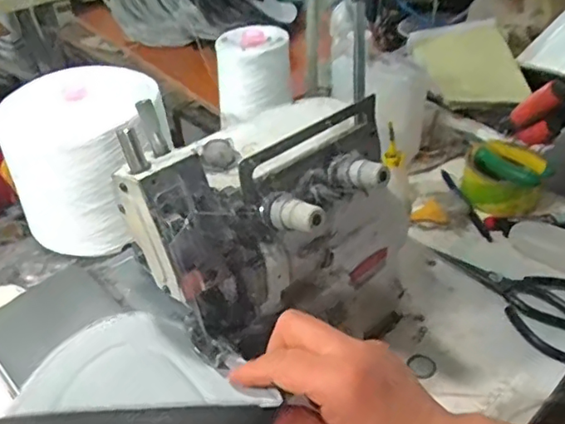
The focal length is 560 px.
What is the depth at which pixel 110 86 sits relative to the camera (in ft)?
1.928

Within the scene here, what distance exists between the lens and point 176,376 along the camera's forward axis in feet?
1.218

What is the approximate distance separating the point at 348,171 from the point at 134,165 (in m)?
0.147

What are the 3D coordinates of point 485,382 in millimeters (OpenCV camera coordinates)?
(175, 146, 488)

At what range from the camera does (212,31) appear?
125.5 cm

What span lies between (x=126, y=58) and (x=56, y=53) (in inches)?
14.64

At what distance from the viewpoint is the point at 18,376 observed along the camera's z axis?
1.337 ft

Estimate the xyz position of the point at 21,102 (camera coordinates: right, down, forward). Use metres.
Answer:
(-0.263, -0.110, 0.561)

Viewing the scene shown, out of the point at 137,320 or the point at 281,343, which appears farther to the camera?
the point at 137,320

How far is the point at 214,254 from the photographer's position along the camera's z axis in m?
0.368

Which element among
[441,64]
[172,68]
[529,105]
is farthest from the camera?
[172,68]

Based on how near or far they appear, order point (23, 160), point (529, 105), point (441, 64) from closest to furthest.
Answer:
1. point (23, 160)
2. point (529, 105)
3. point (441, 64)

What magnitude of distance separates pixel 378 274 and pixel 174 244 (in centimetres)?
22.7

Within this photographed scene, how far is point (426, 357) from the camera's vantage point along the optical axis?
0.509 metres

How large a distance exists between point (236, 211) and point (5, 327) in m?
0.208

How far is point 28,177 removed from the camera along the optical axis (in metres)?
0.570

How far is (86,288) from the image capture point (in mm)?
443

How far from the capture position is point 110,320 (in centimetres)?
40.4

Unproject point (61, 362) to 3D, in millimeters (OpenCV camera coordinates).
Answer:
(-153, 104, 385)

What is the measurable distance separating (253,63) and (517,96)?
36.2 cm

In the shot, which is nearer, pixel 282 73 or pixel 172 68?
pixel 282 73

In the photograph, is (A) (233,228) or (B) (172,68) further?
(B) (172,68)

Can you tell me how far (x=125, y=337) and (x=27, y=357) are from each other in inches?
3.30
